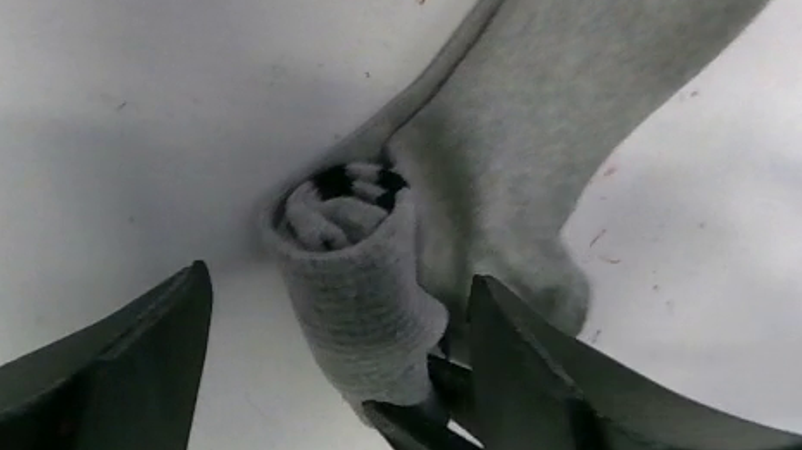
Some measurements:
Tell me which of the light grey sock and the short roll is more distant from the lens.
The light grey sock
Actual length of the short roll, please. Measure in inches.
2.6 in
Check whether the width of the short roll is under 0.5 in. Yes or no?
No
